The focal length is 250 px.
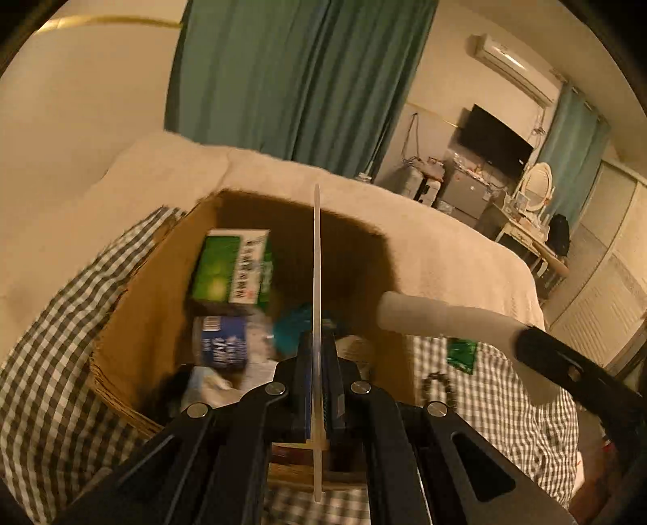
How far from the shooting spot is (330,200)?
498mm

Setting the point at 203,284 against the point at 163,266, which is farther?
the point at 203,284

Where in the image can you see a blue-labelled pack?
(223,341)

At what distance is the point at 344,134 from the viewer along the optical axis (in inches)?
79.76

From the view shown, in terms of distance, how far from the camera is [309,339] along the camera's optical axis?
109mm

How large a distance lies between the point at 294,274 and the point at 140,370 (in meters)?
0.230

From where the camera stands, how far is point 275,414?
0.236 feet

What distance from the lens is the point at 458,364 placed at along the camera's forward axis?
348 mm

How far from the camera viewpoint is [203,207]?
261mm

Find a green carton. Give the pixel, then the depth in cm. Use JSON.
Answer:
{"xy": [231, 267], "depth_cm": 26.3}

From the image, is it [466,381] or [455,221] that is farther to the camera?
[455,221]

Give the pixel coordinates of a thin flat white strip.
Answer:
(318, 250)

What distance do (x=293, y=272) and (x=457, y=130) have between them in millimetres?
2226

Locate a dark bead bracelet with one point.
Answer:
[439, 388]

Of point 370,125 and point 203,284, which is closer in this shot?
point 203,284

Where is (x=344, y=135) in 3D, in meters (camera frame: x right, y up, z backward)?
(0.276, 1.298, -2.030)

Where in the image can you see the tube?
(437, 315)

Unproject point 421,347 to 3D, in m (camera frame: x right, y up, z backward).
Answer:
(0.169, -0.112, -0.363)

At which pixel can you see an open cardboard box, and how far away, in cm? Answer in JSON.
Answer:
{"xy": [154, 315], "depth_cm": 19.7}

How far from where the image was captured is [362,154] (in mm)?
2085

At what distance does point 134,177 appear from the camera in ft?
1.437

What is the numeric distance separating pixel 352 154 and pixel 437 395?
7.346 feet

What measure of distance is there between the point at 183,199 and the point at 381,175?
2052 mm
